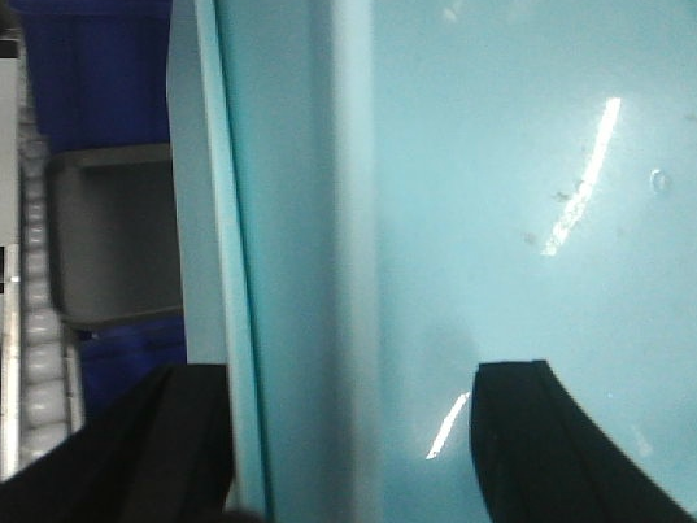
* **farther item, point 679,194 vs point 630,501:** point 679,194
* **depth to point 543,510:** 3.0 inches
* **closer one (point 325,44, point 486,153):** point 325,44
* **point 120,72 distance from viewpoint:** 23.4 inches
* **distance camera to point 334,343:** 3.7 inches
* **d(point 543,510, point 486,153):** 4.7 inches
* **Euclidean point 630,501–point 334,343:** 1.6 inches
